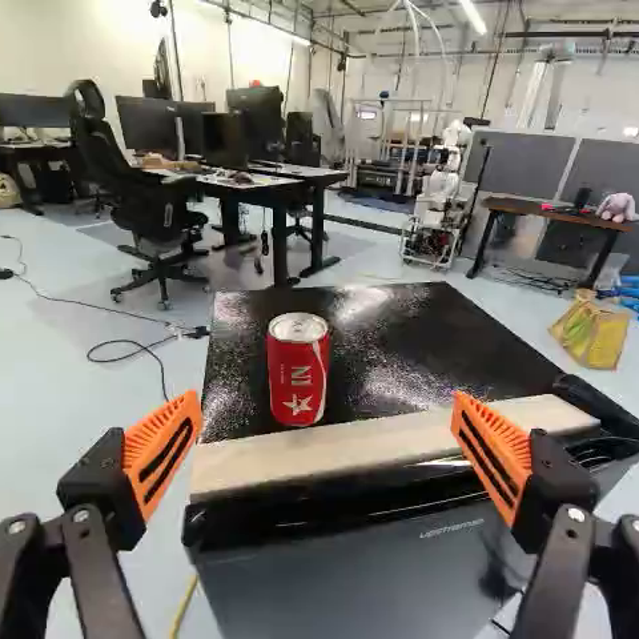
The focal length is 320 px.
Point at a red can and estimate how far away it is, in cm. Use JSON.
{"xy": [297, 372], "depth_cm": 28.8}
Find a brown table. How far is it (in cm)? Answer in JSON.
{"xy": [551, 211], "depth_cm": 254.8}
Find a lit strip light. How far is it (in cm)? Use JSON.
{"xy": [471, 17], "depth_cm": 524.4}
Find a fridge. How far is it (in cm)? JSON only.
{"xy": [446, 333], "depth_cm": 49.9}
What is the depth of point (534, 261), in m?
3.048
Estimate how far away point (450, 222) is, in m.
2.888
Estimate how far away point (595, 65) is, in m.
5.544
